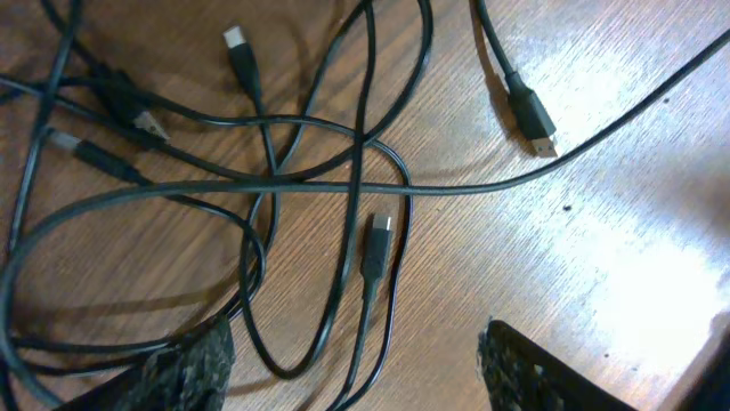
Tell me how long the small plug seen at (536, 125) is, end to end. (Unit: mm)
52mm
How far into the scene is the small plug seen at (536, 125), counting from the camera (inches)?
7.5in
